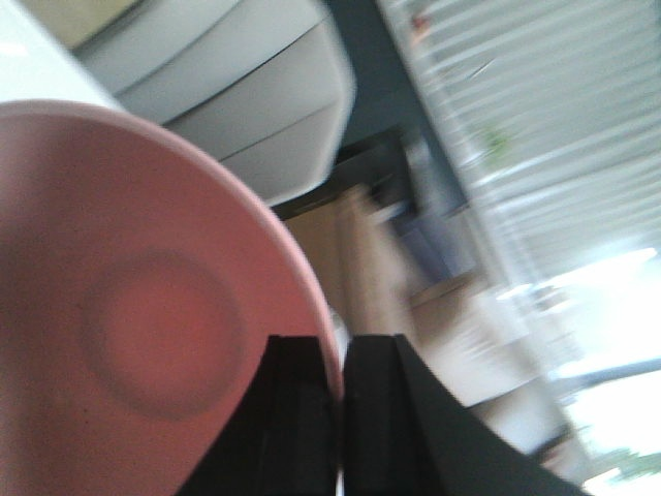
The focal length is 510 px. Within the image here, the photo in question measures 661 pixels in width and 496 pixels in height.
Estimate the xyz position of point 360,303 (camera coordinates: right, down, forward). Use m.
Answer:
(0.093, 0.187, 1.408)

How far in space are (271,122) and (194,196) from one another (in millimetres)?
963

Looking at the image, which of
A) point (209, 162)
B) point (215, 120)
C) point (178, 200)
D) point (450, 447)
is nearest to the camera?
point (450, 447)

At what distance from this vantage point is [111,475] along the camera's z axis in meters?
0.163

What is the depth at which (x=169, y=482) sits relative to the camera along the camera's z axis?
6.28 inches

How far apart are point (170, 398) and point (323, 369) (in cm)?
8.9

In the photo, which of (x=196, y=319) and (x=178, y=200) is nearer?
(x=178, y=200)

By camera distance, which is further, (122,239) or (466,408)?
(122,239)

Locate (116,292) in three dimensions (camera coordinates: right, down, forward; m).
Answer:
(-0.071, 0.019, 0.171)

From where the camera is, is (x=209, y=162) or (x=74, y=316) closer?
(x=209, y=162)

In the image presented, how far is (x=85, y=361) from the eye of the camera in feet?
0.574

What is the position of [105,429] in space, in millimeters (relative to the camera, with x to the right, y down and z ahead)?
(-74, 64, 170)

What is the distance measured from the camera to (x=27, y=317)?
0.546 ft

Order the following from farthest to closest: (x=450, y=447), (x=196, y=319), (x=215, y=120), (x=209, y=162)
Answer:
(x=215, y=120) → (x=196, y=319) → (x=209, y=162) → (x=450, y=447)

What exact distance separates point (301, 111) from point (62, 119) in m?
0.975

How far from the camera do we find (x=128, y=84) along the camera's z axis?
946 mm

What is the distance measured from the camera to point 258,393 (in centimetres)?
9.5

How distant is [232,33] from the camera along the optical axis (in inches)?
37.92

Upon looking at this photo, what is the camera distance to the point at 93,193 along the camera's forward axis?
15.0 cm

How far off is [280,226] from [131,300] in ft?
0.270

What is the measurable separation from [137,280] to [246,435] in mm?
103

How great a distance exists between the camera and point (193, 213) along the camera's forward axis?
14.8 cm
